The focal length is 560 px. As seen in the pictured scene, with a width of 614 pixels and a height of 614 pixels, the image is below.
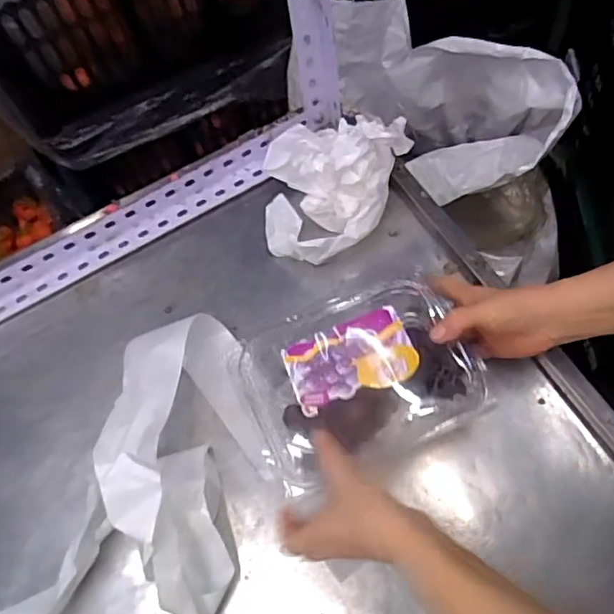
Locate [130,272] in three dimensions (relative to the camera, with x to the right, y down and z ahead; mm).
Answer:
(-193, -34, 659)

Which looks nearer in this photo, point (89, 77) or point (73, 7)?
point (73, 7)

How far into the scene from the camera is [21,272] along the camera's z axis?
647mm

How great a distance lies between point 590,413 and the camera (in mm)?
502

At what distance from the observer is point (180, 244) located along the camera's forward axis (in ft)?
2.200

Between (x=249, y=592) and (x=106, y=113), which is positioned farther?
(x=106, y=113)

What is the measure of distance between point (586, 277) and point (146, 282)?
453 mm

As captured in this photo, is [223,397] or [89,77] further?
[89,77]

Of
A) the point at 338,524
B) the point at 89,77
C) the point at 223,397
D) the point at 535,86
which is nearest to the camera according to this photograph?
the point at 338,524

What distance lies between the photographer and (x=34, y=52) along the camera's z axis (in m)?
0.769

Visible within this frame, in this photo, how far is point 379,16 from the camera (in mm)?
866

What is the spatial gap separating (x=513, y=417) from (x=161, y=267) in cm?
41.6

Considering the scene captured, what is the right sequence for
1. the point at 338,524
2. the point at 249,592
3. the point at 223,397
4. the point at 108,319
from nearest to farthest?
1. the point at 338,524
2. the point at 249,592
3. the point at 223,397
4. the point at 108,319

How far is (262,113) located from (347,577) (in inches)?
31.84

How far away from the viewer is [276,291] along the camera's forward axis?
0.635m

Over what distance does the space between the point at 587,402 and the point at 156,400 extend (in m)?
0.395

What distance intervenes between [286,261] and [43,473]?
33.1 cm

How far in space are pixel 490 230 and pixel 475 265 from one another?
1.239ft

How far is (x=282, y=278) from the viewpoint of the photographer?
0.642 m

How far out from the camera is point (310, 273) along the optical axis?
638 mm

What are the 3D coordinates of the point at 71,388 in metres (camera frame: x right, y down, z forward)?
(-0.242, 0.088, 0.605)

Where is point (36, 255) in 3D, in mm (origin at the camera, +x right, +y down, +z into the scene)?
(-286, -50, 648)

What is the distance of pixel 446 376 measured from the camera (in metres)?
0.489
